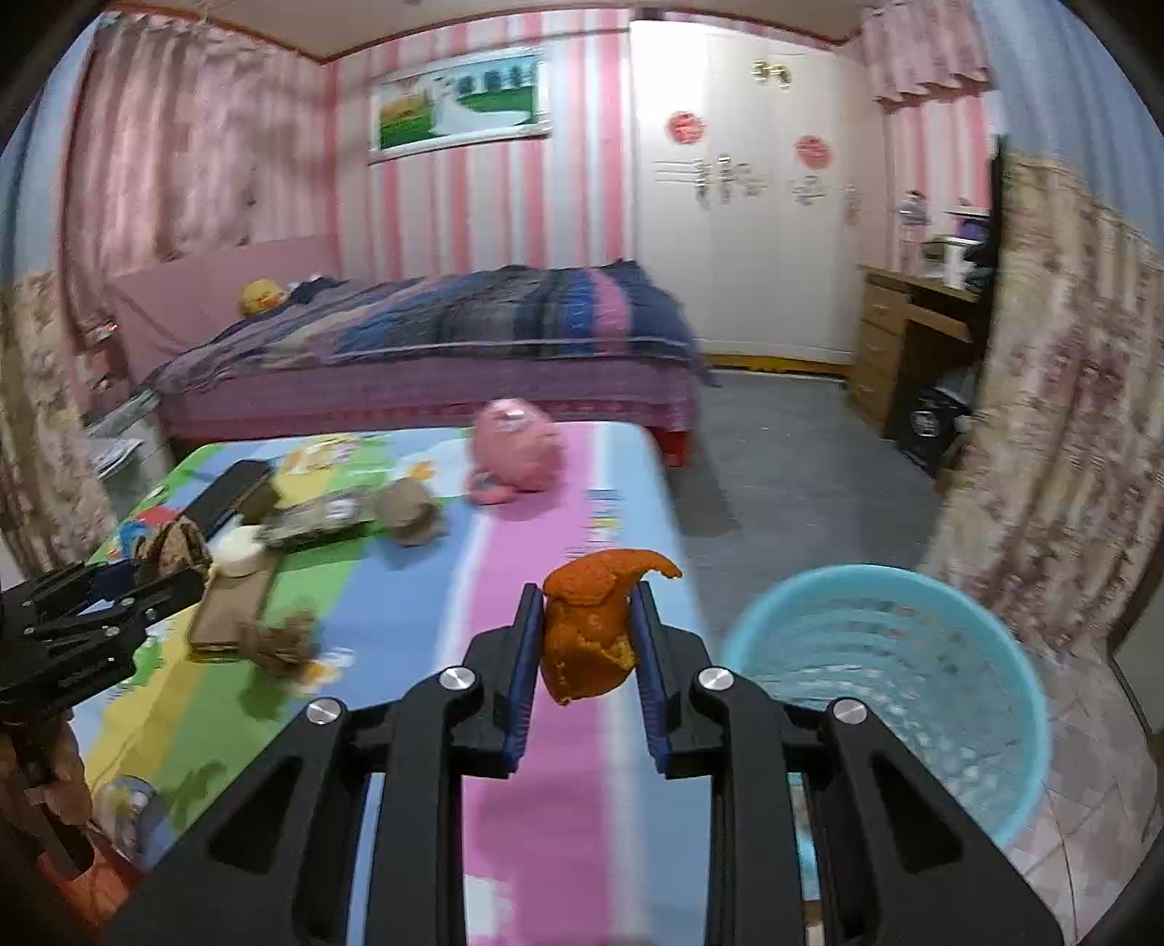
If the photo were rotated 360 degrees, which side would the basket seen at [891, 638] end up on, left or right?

right

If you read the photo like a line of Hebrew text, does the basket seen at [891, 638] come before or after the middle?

before

